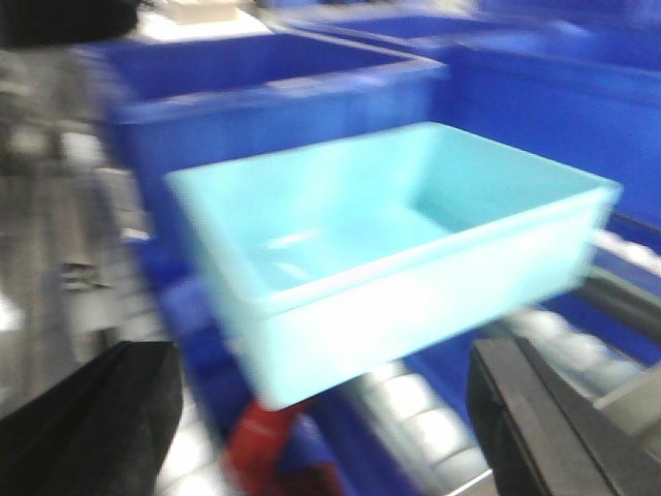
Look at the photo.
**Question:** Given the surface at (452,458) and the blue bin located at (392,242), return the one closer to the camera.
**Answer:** The surface at (452,458)

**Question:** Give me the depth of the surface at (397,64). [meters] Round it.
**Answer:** 0.61 meters

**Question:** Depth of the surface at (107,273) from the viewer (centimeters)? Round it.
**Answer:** 51 centimeters

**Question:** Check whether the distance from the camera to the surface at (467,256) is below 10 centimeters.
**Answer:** Nope

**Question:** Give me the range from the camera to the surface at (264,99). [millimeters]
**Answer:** 503 millimeters

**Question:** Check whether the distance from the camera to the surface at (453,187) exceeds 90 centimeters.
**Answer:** Nope

